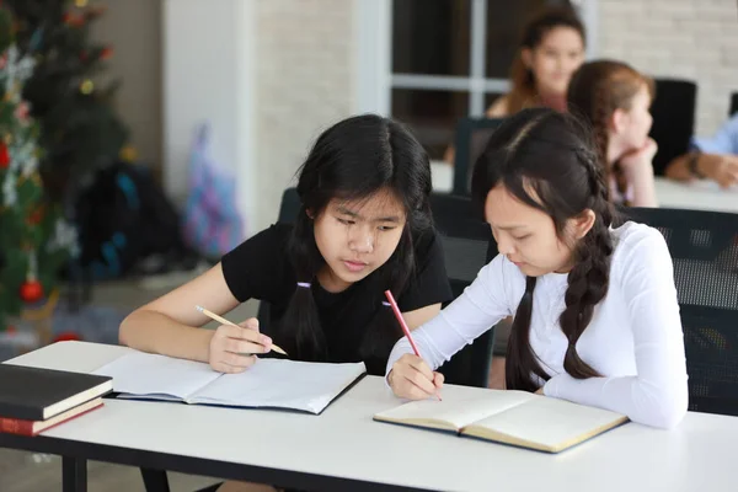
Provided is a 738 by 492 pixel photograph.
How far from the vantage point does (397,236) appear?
2010mm

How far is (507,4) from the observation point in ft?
17.1

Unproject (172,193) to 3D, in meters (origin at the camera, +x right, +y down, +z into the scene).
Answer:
(-0.96, -0.25, 5.70)

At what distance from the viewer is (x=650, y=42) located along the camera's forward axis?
4898mm

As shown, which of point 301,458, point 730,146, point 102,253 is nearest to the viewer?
point 301,458

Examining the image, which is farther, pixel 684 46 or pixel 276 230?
pixel 684 46

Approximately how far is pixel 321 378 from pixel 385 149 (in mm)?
424

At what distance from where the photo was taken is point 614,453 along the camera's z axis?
1.52 meters

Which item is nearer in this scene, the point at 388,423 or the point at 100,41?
the point at 388,423

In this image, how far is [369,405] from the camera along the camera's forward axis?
1723 mm

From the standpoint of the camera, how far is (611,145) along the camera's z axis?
3.17m

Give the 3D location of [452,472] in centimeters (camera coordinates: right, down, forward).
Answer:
(10, 28, 144)

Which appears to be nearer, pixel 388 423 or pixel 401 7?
pixel 388 423

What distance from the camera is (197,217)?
217 inches

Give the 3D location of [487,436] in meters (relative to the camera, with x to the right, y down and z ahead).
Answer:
(0.16, 0.25, 1.55)

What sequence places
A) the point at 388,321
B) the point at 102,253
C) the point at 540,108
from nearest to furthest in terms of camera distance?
the point at 540,108
the point at 388,321
the point at 102,253

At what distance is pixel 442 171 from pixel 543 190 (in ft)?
7.28

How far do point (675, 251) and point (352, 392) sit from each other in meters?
0.61

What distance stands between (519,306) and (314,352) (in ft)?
1.36

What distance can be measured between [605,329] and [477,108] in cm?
368

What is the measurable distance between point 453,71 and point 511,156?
3.72m

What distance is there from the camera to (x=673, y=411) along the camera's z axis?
1614 millimetres

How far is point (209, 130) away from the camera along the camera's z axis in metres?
5.60
